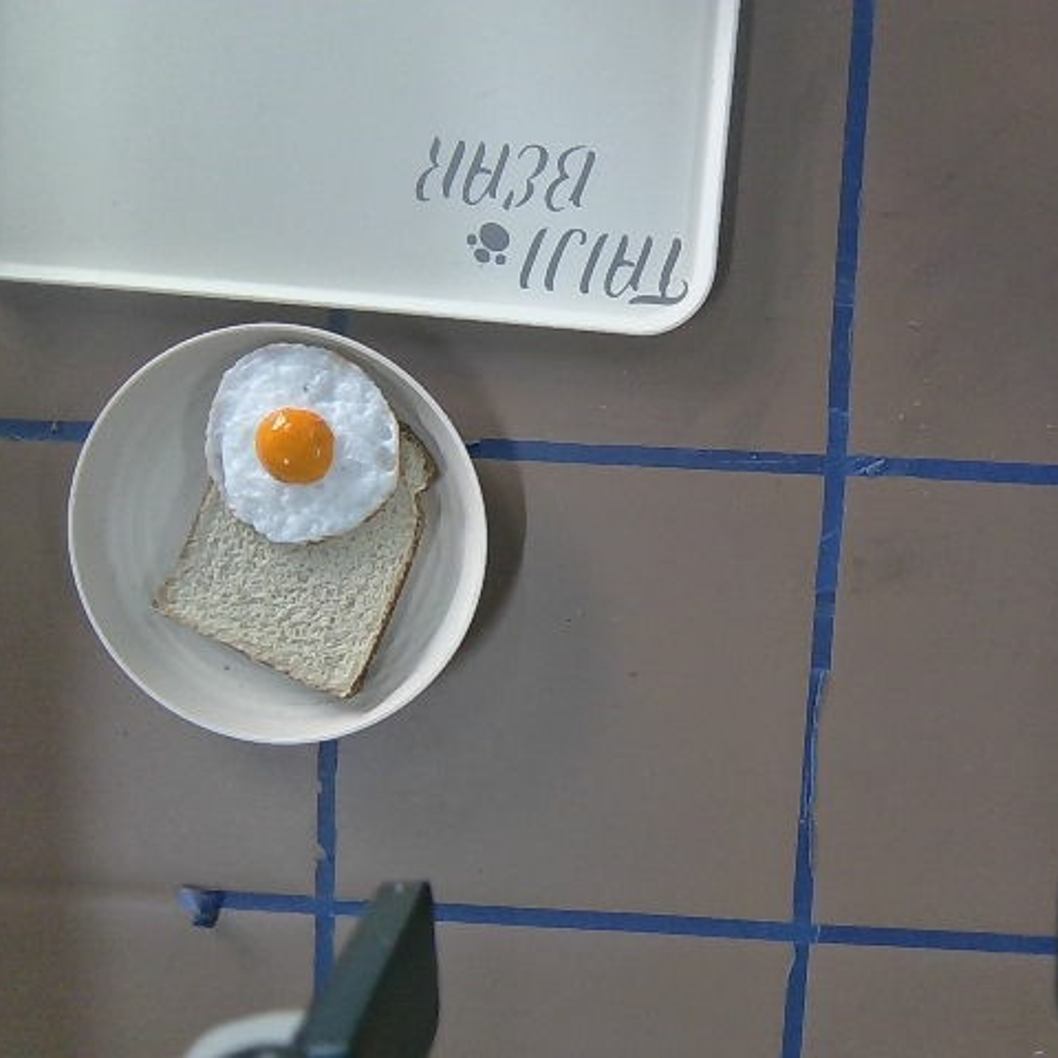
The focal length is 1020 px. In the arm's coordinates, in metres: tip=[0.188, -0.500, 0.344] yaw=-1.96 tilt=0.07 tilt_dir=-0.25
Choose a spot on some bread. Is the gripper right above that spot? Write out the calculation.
Bread: at (303, 607)
Spot straight below the gripper: (701, 622)
Error right in the image ≈ -0.192 m
Error up in the image ≈ 0.014 m
Image right, in the arm's axes = (cos(yaw), sin(yaw)) = (cos(-1.96), sin(-1.96)) = (-0.379, -0.925)
Image up, in the arm's axes = (-sin(yaw), cos(yaw)) = (0.925, -0.379)
Move = error right * image right + error up * image up = -0.192 * (-0.379, -0.925) + 0.014 * (0.925, -0.379) = (0.086, 0.172) m
New position = tip + move = (0.188, -0.500) + (0.086, 0.172) = (0.274, -0.328) m
Length of the move = sqrt(0.086^2 + 0.172^2) = 0.192 m
Lined up (within 0.02 m)? 0.192 >= 0.02, so no
